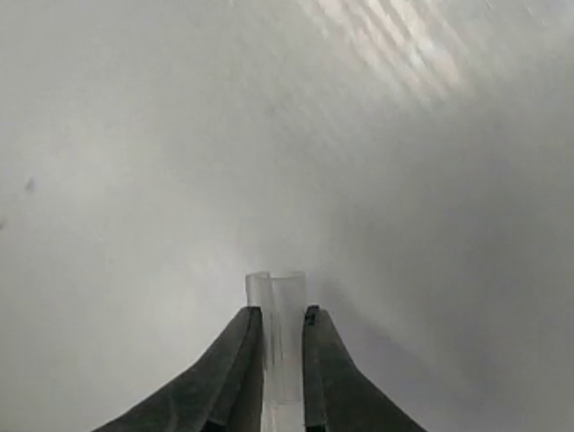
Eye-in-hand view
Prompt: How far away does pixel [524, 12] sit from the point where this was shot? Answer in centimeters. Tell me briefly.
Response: The estimated depth of pixel [524, 12] from the camera is 16.4 cm.

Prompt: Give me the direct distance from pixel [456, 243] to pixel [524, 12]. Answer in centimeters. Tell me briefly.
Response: The 3D distance between pixel [456, 243] and pixel [524, 12] comes to 6.0 cm.

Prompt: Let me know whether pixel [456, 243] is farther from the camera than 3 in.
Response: yes

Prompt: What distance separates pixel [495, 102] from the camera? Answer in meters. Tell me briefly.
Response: The distance between the lens and pixel [495, 102] is 0.168 m.

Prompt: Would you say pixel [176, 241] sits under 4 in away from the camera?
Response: no

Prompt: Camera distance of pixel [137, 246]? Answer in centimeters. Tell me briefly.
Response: Pixel [137, 246] lies at roughly 19.2 cm from the camera.

